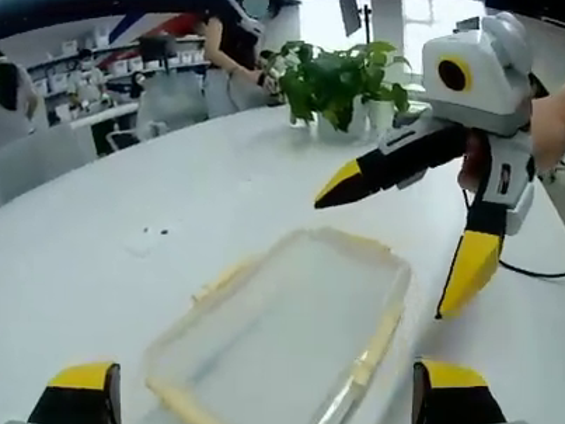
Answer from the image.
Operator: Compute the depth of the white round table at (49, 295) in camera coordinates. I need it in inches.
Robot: 10.7 inches
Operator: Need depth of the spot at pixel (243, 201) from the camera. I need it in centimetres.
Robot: 46.4 centimetres
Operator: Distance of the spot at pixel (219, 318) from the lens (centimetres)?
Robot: 25.4 centimetres
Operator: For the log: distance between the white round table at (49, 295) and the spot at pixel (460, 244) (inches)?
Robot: 16.1 inches
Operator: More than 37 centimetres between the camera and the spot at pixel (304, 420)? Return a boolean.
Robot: false
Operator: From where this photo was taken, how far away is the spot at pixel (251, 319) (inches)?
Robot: 9.9 inches
